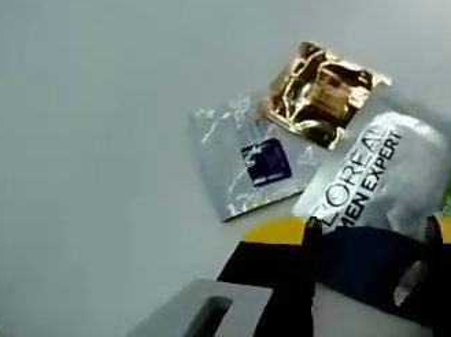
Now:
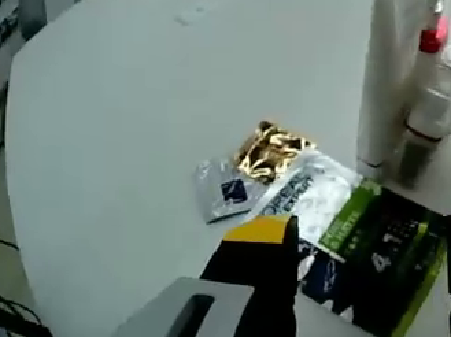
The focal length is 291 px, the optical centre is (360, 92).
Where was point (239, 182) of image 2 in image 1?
[273, 144]
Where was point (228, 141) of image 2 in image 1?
[246, 75]
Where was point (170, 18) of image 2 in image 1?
out of view
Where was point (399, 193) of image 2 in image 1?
out of view
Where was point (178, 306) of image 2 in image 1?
on the gripper
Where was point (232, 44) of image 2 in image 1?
out of view
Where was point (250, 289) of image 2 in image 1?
on the gripper
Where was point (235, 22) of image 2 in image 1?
out of view
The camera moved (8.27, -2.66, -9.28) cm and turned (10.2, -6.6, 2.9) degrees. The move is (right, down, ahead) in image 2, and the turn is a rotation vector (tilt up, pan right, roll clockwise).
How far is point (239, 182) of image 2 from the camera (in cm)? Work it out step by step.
Match in image 1: (273, 144)
Lens distortion: too large to triangulate
Depth by eye ≈ 23.7 cm
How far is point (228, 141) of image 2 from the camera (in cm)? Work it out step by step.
Match in image 1: (246, 75)
Lens distortion: too large to triangulate
Depth by eye ≈ 26.8 cm
